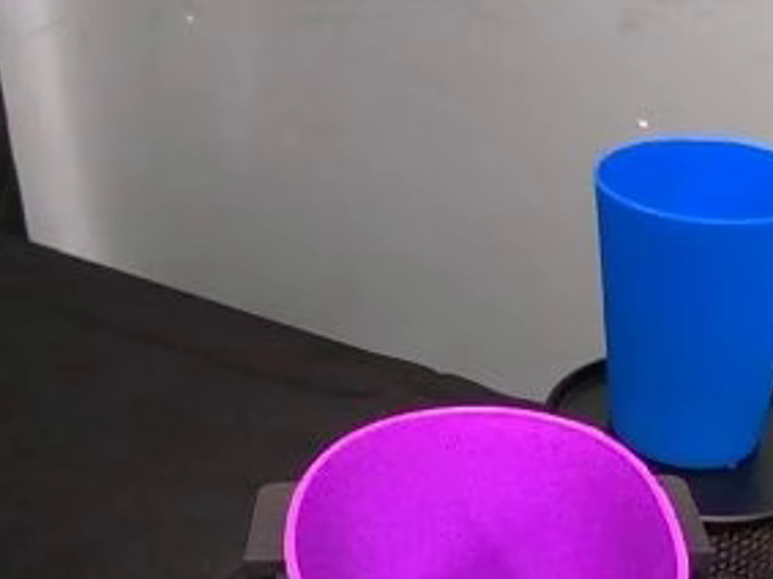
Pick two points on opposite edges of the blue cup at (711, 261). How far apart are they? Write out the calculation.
Physical size ~ 9.6 cm
Edge pixels: (711, 140), (711, 465)
Size in pixels = 465 - 140 = 325 px
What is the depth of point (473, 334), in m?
0.887
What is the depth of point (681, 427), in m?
0.303
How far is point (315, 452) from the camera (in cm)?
47.1
